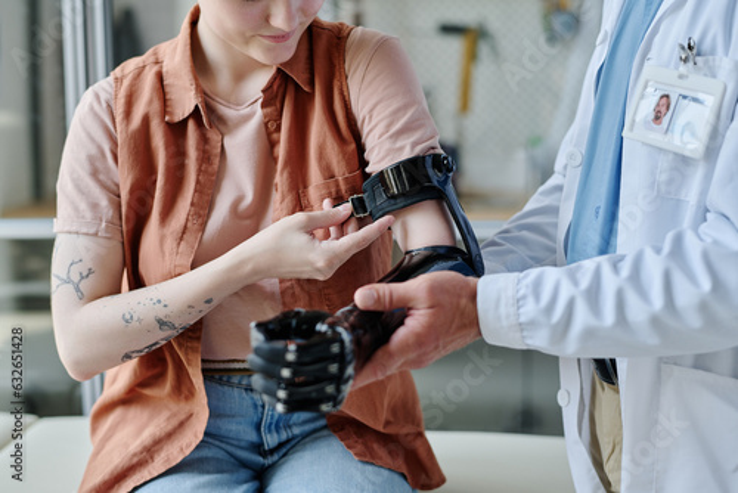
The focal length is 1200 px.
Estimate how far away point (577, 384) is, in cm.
136.5
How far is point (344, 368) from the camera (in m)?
1.097
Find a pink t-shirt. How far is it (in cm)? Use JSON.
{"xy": [244, 164], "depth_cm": 137.1}
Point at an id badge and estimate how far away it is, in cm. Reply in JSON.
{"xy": [675, 109], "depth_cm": 122.1}
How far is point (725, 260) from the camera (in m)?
1.157
